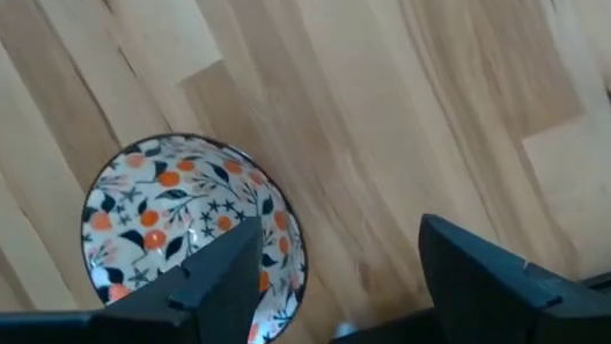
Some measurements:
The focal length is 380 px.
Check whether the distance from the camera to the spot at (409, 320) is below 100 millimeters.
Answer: No
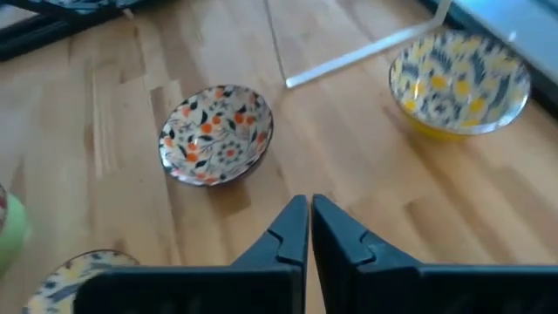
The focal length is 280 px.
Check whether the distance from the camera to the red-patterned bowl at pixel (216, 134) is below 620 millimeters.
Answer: Yes
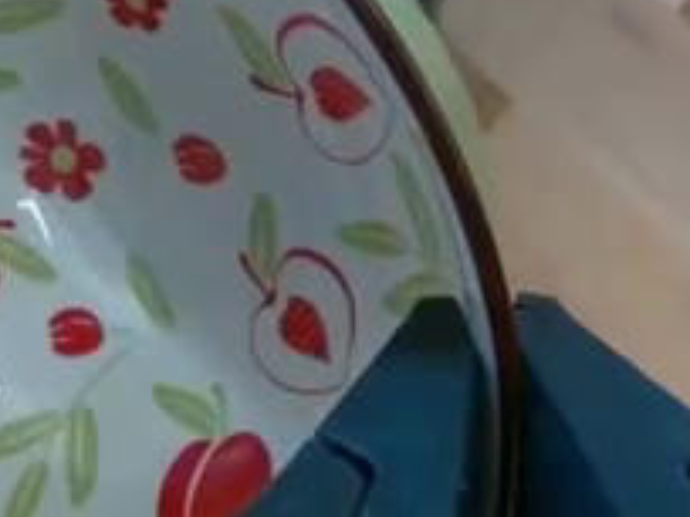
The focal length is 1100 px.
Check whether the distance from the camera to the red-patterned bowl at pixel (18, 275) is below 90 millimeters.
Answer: No
